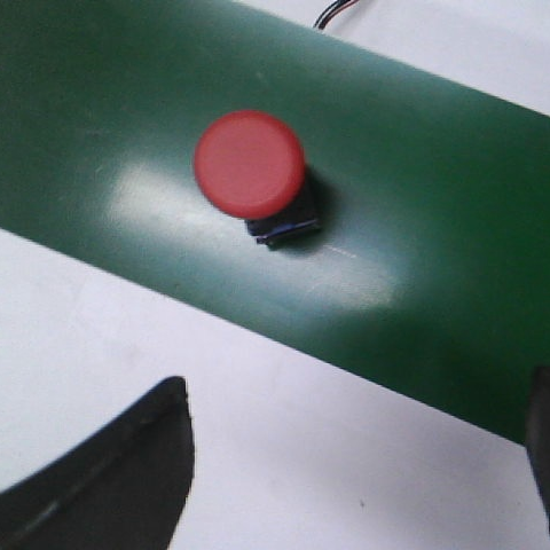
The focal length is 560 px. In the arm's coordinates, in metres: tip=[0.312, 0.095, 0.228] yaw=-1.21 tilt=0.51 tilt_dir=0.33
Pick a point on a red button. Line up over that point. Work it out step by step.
Red button: at (249, 155)
Going straight down, the gripper lands at: (363, 379)
Gap right in the image ≈ -0.034 m
Gap up in the image ≈ 0.073 m
Image right, in the arm's axes = (cos(yaw), sin(yaw)) = (cos(-1.21), sin(-1.21)) = (0.353, -0.936)
Image up, in the arm's axes = (-sin(yaw), cos(yaw)) = (0.936, 0.353)
Move = gap right × image right + gap up × image up = -0.034 × (0.353, -0.936) + 0.073 × (0.936, 0.353) = (0.056, 0.058) m
New position = tip + move = (0.312, 0.095) + (0.056, 0.058) = (0.368, 0.153) m
Distance to move = √(0.056² + 0.058²) = 0.081 m
Lined up before moving (within 0.02 m)? 0.081 ≥ 0.02, so no
